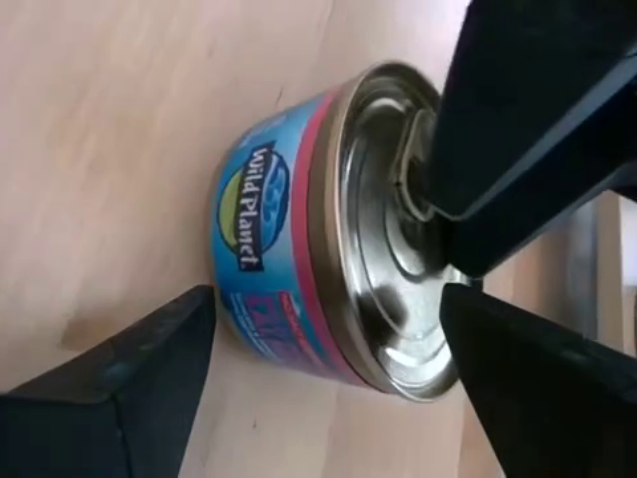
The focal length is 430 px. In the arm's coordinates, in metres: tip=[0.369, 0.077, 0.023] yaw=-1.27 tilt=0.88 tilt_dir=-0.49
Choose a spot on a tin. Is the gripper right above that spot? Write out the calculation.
Tin: pixel (317, 259)
Going straight down, the gripper lands at: (323, 311)
Gap right in the picture ≈ -0.016 m
Gap up in the picture ≈ 0.010 m
Picture right, in the arm's axes = (cos(yaw), sin(yaw)) = (cos(-1.27), sin(-1.27)) = (0.296, -0.955)
Picture up, in the arm's axes = (-sin(yaw), cos(yaw)) = (0.955, 0.296)
Move = gap right * picture right + gap up * picture up = -0.016 * (0.296, -0.955) + 0.010 * (0.955, 0.296) = (0.005, 0.018) m
New position = tip + move = (0.369, 0.077) + (0.005, 0.018) = (0.374, 0.095) m
Length of the move = sqrt(0.005^2 + 0.018^2) = 0.019 m
Lined up (within 0.02 m)? 0.019 < 0.02, so yes
